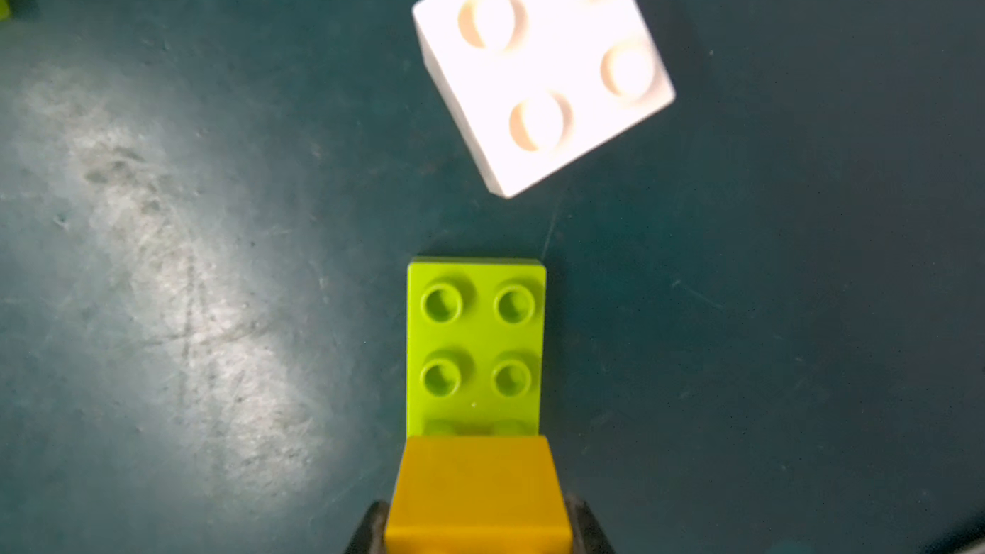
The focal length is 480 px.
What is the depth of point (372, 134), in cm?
11.7
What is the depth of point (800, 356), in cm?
13.1
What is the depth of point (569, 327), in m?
0.126
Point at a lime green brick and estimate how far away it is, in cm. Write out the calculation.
Location: (475, 304)
Edges: (407, 347), (541, 348)
Apparent size = √((541 - 407)² + (348 - 347)²) = 134 px
Actual size ≈ 3.1 cm
Depth = focal length × actual size / apparent size = 480 × 3.1 / 134 = 11.1 cm
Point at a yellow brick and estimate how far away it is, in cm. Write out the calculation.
Location: (479, 531)
Edges: (386, 532), (570, 532)
Apparent size = 570 - 386 = 184 px
Actual size ≈ 3.1 cm
Depth = focal length × actual size / apparent size = 480 × 3.1 / 184 = 8.1 cm
